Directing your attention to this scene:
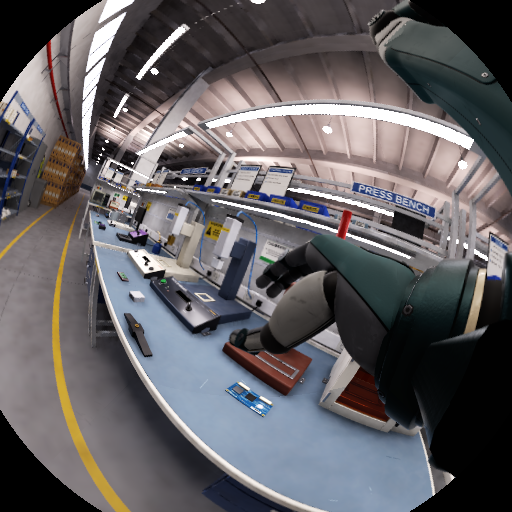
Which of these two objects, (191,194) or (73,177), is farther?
(73,177)

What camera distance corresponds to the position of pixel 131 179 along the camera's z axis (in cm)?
386.0

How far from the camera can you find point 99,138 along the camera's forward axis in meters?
12.684

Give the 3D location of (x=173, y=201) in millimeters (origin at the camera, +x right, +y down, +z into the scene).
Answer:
(-961, -635, 1879)

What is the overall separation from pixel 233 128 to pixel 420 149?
930.1cm

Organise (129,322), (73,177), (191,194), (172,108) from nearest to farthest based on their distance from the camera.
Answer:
(129,322) → (191,194) → (172,108) → (73,177)

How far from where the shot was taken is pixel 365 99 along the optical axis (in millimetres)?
3479

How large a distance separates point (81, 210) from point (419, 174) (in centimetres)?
1530.3

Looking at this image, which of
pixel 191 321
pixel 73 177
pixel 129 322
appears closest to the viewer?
pixel 129 322

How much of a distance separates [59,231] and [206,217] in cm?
411.3

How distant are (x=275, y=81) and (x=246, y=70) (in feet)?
3.803

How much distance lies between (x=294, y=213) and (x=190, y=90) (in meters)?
6.918

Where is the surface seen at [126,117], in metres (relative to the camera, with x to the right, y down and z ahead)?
(-9.787, -10.467, 8.134)

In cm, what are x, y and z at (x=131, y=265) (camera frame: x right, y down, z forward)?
(-74.2, 5.7, 89.4)

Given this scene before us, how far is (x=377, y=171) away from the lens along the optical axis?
5.950 meters

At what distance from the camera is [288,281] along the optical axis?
190 millimetres

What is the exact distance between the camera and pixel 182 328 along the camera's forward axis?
0.571 metres

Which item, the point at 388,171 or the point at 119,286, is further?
the point at 388,171

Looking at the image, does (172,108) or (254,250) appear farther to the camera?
(172,108)

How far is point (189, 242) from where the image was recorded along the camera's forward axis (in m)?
1.172

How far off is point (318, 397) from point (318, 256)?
0.574m

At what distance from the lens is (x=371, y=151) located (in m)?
5.803

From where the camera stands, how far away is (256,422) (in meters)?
0.282
